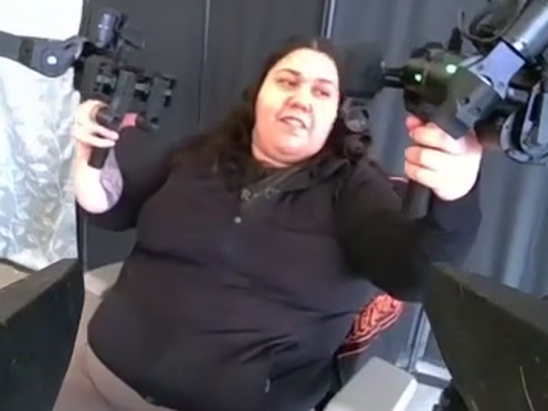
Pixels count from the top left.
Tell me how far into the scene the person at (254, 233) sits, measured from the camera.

33.2 in

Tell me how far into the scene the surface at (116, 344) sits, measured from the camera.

32.5 in

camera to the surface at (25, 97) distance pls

102.3 in

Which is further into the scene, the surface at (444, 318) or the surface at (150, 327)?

The surface at (150, 327)

